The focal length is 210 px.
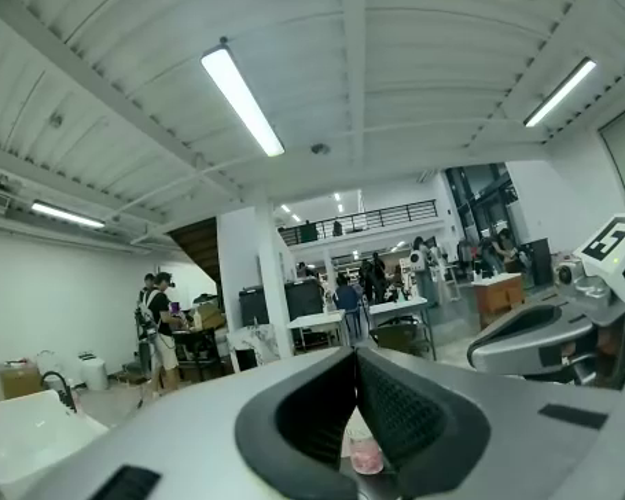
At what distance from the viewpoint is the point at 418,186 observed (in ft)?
14.855

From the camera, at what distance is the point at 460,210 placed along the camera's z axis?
4517 millimetres

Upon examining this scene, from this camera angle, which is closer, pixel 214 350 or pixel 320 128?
pixel 320 128

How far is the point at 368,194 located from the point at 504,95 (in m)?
3.404

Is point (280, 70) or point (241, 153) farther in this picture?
point (241, 153)

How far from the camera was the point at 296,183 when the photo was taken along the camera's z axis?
126.72 inches

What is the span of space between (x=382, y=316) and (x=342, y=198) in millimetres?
2999

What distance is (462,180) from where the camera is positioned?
4.385 meters

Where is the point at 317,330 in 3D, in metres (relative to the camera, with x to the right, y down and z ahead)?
(0.049, 1.064, 2.668)

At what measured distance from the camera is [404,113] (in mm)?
2035

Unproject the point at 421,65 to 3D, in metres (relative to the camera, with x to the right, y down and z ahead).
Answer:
(0.912, -1.745, 1.358)

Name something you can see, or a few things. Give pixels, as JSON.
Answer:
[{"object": "white ribbed ceiling", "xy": [438, 47]}]

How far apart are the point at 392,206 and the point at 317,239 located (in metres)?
1.910

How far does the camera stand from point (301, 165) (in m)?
3.037

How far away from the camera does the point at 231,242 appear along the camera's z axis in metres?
3.810

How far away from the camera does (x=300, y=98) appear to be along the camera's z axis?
1.793 m

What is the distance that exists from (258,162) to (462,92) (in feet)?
8.983

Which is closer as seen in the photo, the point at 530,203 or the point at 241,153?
the point at 241,153
